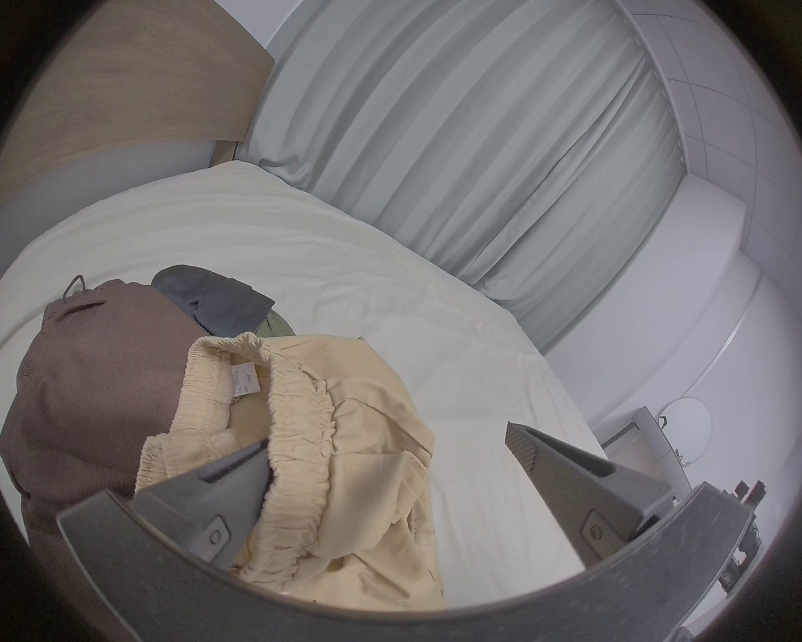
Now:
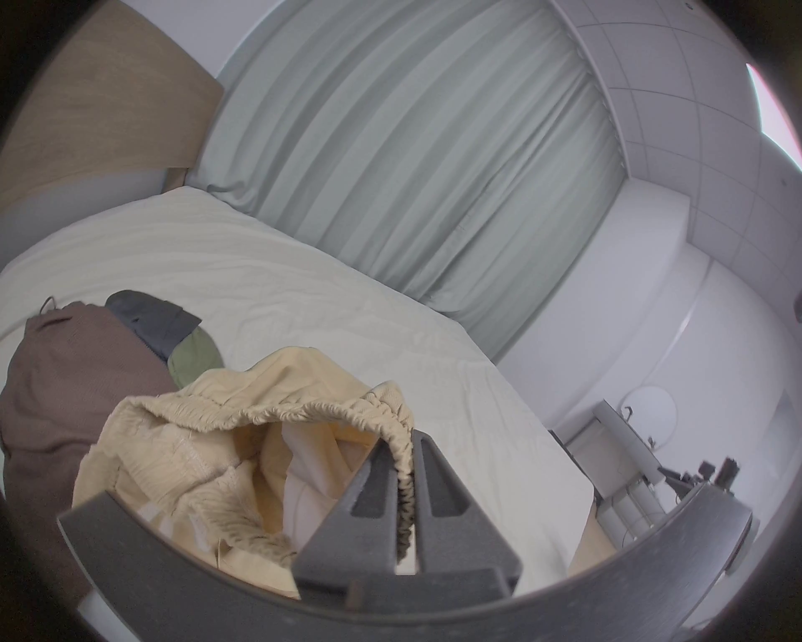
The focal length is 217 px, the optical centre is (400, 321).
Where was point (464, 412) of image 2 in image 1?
[528, 409]
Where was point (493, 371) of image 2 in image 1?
[545, 366]
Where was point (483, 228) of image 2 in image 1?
[544, 215]
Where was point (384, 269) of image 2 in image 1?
[441, 252]
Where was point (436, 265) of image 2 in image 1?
[495, 250]
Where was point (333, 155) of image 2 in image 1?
[393, 130]
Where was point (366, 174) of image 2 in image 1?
[428, 151]
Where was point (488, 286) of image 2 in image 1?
[544, 275]
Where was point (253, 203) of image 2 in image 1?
[308, 179]
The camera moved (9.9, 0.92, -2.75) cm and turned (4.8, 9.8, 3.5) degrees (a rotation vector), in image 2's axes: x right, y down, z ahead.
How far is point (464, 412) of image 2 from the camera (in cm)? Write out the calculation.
Match in image 1: (528, 409)
Lens distortion: too large to triangulate
Estimated depth ≈ 60.0 cm
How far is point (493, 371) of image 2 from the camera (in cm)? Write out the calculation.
Match in image 1: (545, 366)
Lens distortion: too large to triangulate
Estimated depth ≈ 122.8 cm
